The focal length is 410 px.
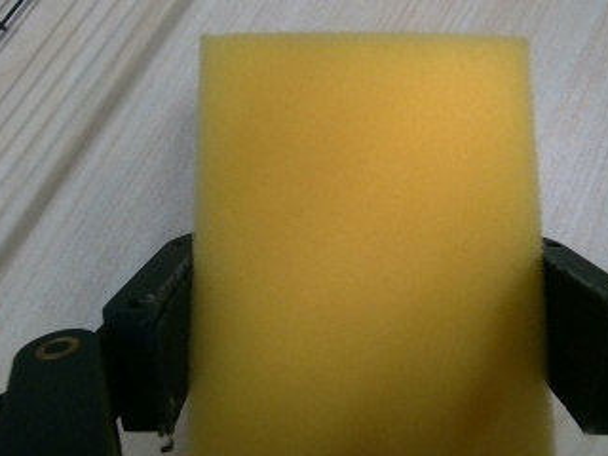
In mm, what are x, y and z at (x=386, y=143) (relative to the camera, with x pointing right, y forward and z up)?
(15, 75, 16)

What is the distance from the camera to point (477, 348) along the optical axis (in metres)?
0.074

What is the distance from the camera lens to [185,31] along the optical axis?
12.0cm

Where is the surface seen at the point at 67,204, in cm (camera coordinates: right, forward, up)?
(-6.4, 11.4, 0.6)

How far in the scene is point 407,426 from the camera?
0.073 meters

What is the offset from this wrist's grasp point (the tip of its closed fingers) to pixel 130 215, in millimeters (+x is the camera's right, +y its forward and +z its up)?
(-62, 0, 11)

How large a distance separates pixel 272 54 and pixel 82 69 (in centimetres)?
7.2

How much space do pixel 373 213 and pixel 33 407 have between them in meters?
0.057

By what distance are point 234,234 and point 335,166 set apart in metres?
0.022

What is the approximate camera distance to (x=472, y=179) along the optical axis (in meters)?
0.076

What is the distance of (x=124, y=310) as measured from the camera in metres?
0.065

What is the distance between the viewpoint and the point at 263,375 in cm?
7.4

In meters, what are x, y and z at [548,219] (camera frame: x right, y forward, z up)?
(0.069, 0.113, 0.002)

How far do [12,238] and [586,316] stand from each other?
0.134m

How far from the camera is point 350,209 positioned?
7.4 centimetres

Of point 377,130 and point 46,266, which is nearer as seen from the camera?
point 377,130

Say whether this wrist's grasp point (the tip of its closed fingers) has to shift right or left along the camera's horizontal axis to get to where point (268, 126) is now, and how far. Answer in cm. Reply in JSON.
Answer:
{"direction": "left", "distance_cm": 2.1}

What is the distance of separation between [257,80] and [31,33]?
8.6cm

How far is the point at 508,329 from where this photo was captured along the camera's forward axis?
7.5 cm

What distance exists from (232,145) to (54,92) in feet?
0.241

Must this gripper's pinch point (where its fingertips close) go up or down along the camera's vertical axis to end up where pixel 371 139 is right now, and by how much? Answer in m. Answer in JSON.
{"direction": "up", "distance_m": 0.024}

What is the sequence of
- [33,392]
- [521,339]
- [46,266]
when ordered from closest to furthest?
1. [33,392]
2. [521,339]
3. [46,266]

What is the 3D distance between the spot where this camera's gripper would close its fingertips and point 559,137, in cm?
6.9

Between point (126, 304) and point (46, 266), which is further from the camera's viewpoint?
point (46, 266)

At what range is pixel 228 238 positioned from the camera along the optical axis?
0.076 meters

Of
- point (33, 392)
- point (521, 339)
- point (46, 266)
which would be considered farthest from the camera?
point (46, 266)
